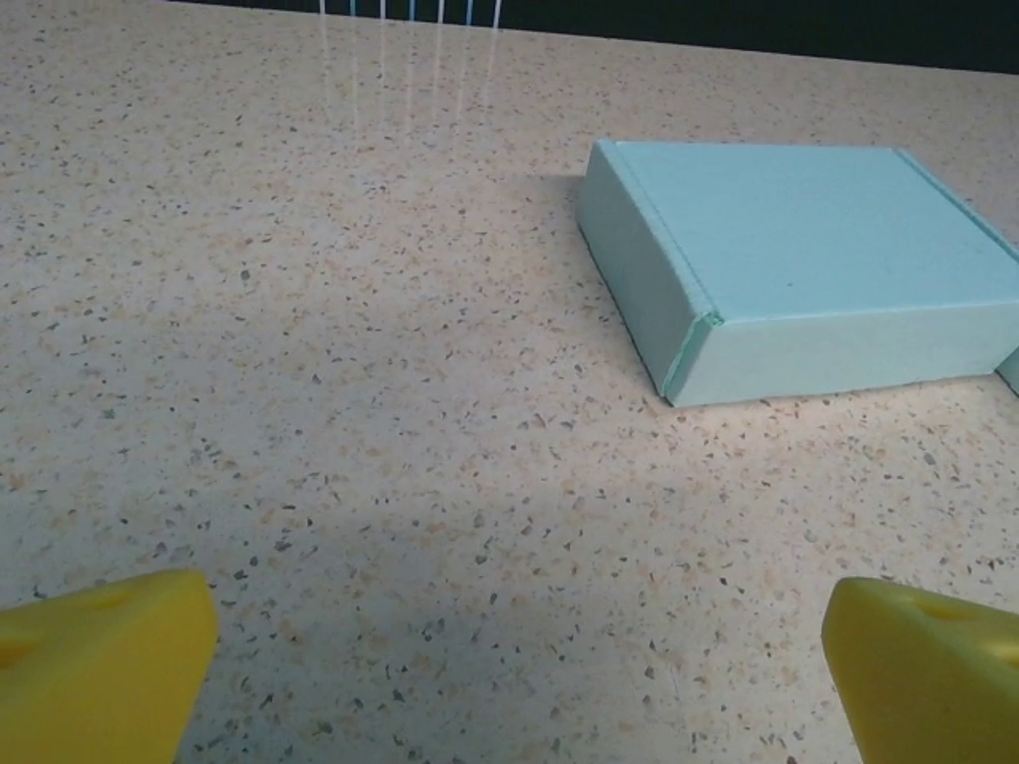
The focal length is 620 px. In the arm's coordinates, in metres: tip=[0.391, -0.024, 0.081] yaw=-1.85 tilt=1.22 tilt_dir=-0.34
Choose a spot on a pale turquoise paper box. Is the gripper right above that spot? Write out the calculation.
Pale turquoise paper box: at (769, 271)
Going straight down, the gripper lands at: (470, 726)
Error right in the picture ~ 0.088 m
Error up in the picture ~ 0.130 m
Picture right, in the arm's axes = (cos(yaw), sin(yaw)) = (cos(-1.85), sin(-1.85)) = (-0.276, -0.961)
Picture up, in the arm's axes = (-sin(yaw), cos(yaw)) = (0.961, -0.276)
Move = error right * picture right + error up * picture up = 0.088 * (-0.276, -0.961) + 0.130 * (0.961, -0.276) = (0.101, -0.120) m
Target = tip + move = (0.391, -0.024) + (0.101, -0.120) = (0.492, -0.144) m
Length of the move = sqrt(0.101**2 + (-0.120)**2) = 0.157 m
Lined up (within 0.02 m)? 0.157 >= 0.02, so no
